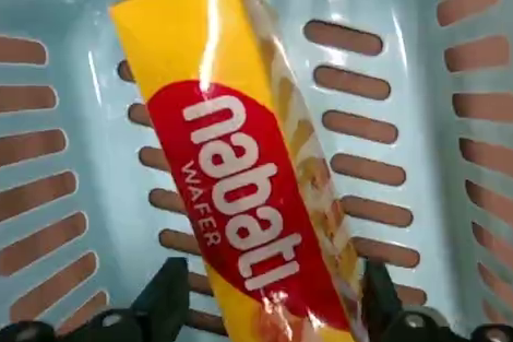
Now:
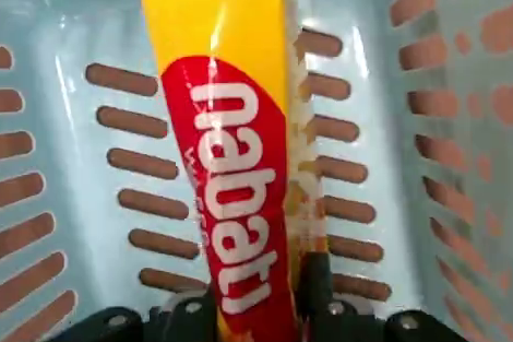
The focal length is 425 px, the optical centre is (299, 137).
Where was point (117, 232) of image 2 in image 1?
[147, 232]
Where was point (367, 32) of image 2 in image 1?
[409, 31]
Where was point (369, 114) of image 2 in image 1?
[409, 115]
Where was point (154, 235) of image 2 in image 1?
[185, 236]
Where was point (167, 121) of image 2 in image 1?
hidden
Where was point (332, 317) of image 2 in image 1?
on the gripper
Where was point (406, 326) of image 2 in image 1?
on the gripper
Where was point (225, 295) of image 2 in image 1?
moved
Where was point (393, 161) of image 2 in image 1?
[433, 164]
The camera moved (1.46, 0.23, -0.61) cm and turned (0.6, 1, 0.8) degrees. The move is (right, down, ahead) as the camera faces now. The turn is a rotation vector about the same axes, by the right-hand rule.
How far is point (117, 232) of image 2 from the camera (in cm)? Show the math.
In image 1: (147, 232)
Lens distortion: small
Corrected for the turn = (147, 232) rotated by (-0.6, -1, -0.8) degrees = (140, 239)
Parallax in x = 140 - 117 = 23 px
Pixels from centre = 140 - 299 = -159 px
Depth = (focal length * move right - pixels from centre * move ahead) / parallax = (425 * 1.46 - (-159) * (-0.61)) / 23 = (620.5 - 96.99) / 23 = 523.51 / 23 = 22.8 cm
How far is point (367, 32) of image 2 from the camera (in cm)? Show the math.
In image 1: (409, 31)
Lens distortion: small
Corrected for the turn = (409, 31) rotated by (-0.6, -1, -0.8) degrees = (399, 35)
Parallax in x = 399 - 367 = 32 px
Pixels from centre = 399 - 299 = 100 px
Depth = (focal length * move right - pixels from centre * move ahead) / parallax = (425 * 1.46 - 100 * (-0.61)) / 32 = (620.5 - (-61)) / 32 = 681.5 / 32 = 21.3 cm
